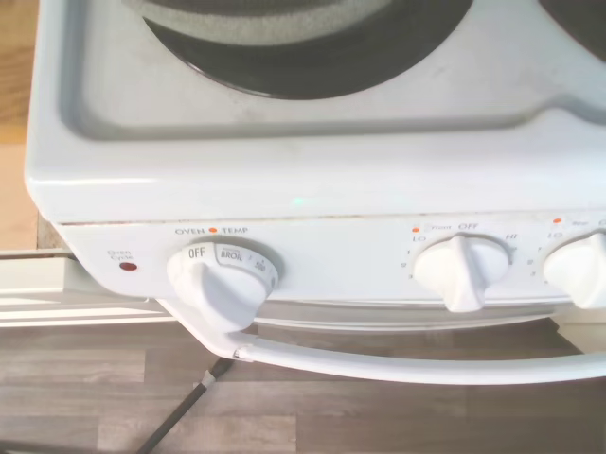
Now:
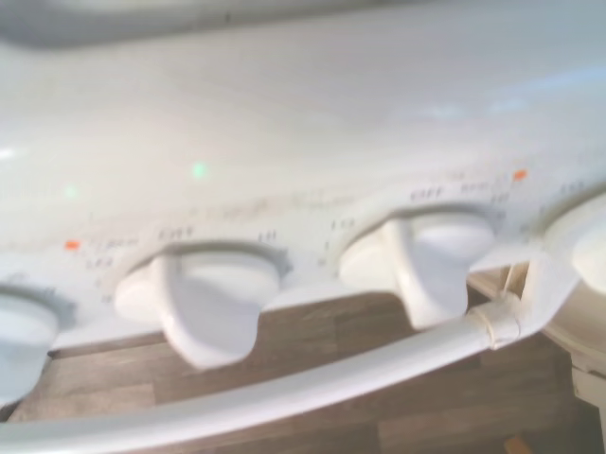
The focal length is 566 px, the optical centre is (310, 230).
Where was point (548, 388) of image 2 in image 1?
out of view
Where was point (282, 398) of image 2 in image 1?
[573, 365]
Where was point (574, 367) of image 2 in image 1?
out of view
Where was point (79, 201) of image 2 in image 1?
[591, 191]
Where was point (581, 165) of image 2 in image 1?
out of view
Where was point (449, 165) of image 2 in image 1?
out of view
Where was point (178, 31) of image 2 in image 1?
out of view
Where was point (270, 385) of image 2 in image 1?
[560, 357]
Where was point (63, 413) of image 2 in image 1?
[216, 432]
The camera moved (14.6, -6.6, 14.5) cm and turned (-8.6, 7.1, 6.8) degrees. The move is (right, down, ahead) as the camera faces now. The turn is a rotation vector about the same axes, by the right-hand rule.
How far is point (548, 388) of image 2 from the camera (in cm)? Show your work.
In image 1: out of view, so can't triangulate
Depth by eye ~ 110.0 cm
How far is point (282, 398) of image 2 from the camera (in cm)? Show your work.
In image 1: (573, 365)
Lens distortion: small
With the camera's turn undone = (573, 365) rotated by (8.6, -7.1, -6.8) degrees = (496, 248)
Parallax in x = 496 - 282 = 214 px
Pixels from centre = 496 - 310 = 186 px
Depth = (focal length * move right - pixels from centre * move ahead) / parallax = (566 * 14.6 - 186 * 14.5) / 214 = (8263.6 - 2697) / 214 = 5566.6 / 214 = 26.0 cm
